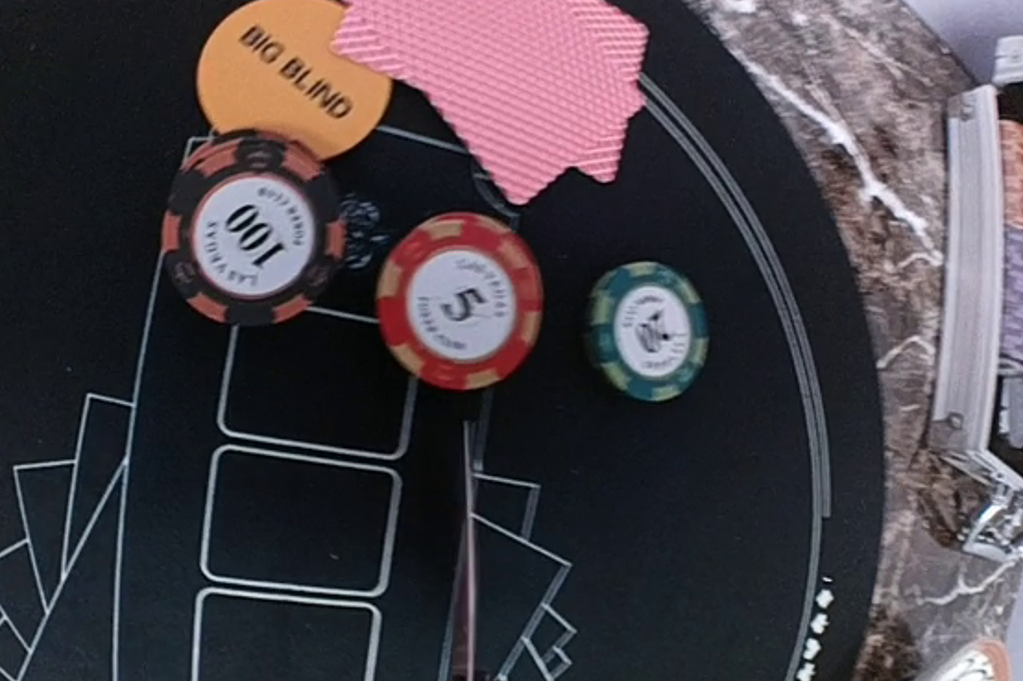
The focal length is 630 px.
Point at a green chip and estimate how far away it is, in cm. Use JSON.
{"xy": [647, 329], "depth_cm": 17.3}
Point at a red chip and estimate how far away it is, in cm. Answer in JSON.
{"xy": [458, 298], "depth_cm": 14.6}
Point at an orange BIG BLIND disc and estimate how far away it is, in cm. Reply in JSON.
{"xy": [288, 69], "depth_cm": 14.0}
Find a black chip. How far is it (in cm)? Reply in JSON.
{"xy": [250, 229], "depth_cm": 12.8}
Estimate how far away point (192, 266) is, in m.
0.125
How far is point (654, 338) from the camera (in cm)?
17.4
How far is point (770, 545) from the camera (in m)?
0.203
